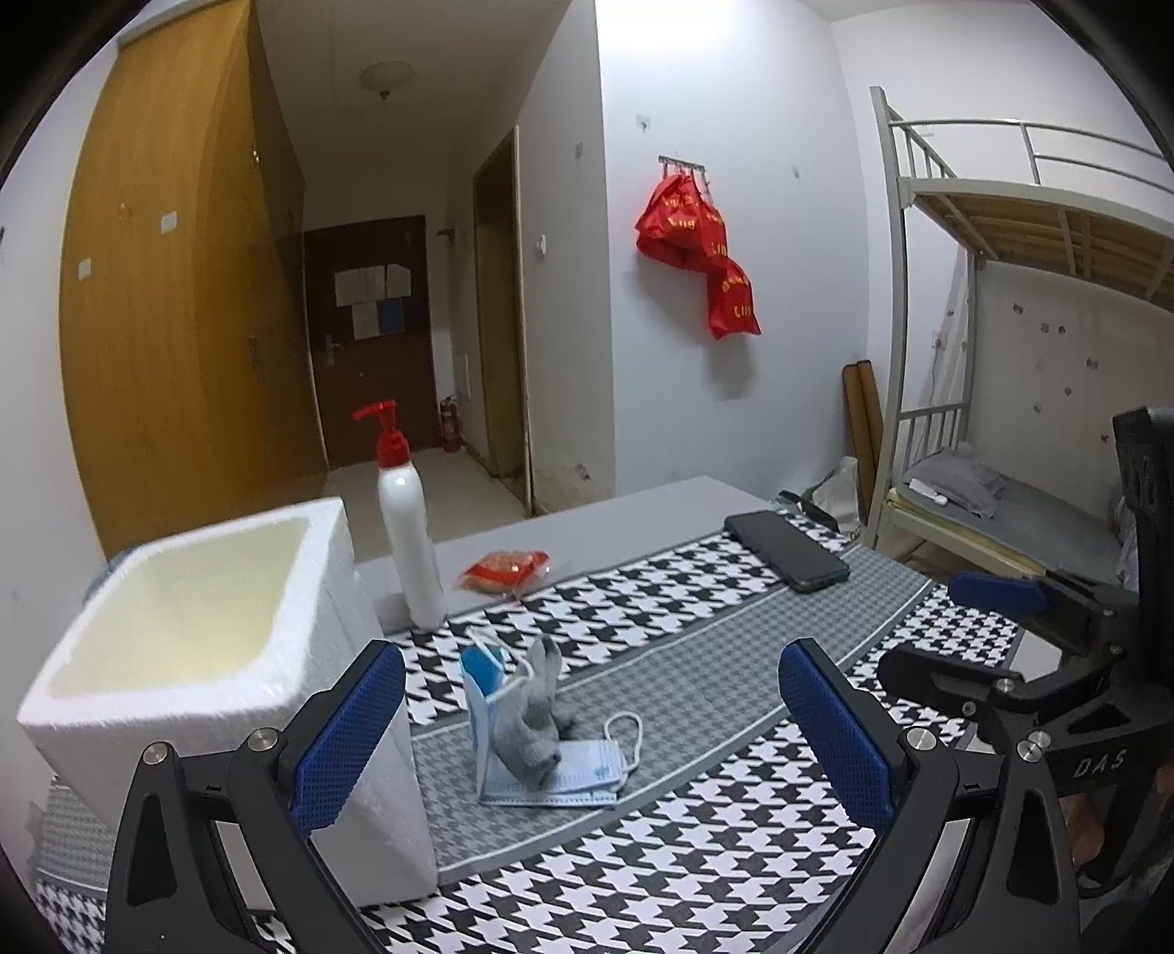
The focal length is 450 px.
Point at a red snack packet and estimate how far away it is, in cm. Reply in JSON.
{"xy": [507, 569], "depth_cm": 43.5}
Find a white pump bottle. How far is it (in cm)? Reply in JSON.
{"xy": [408, 529], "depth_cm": 34.5}
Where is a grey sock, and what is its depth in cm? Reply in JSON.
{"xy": [533, 716], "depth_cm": 22.1}
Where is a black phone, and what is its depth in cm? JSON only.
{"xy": [797, 551], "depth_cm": 46.1}
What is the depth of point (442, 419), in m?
3.635
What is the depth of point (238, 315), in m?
1.239
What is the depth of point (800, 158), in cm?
141.0
